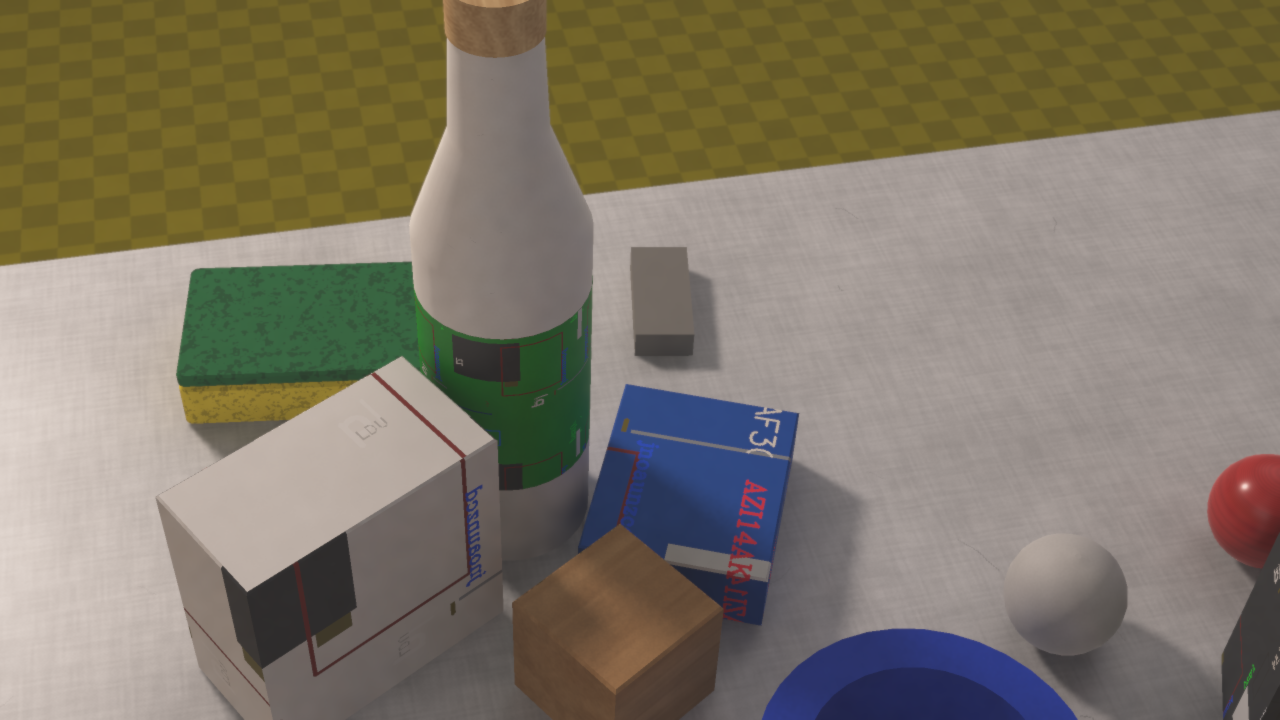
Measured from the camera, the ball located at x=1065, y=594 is 583mm away.
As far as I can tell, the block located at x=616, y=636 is 550mm from the camera.
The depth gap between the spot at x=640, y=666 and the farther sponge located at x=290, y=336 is 130mm.
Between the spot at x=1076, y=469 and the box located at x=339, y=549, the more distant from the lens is the spot at x=1076, y=469.
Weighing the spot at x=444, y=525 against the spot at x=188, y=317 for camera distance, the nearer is the spot at x=444, y=525.
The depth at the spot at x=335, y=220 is 2034mm.
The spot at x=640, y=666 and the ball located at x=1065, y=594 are 152mm apart.
